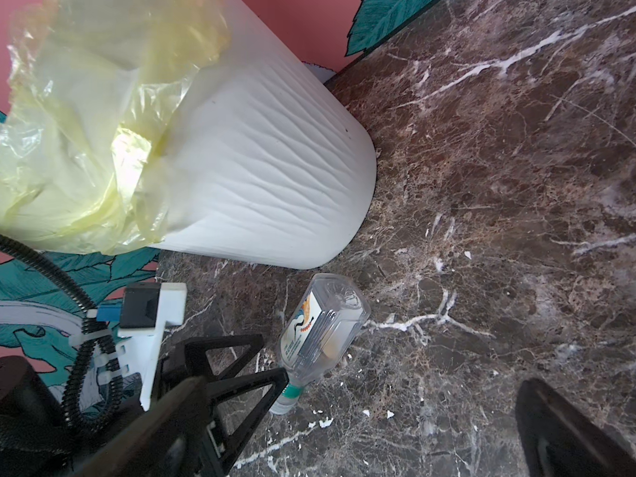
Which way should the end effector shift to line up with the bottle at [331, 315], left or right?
left
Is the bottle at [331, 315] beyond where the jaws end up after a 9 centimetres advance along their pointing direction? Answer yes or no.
Yes
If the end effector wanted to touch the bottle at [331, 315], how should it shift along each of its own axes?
2.5 centimetres left / 12.5 centimetres down / 16.7 centimetres forward
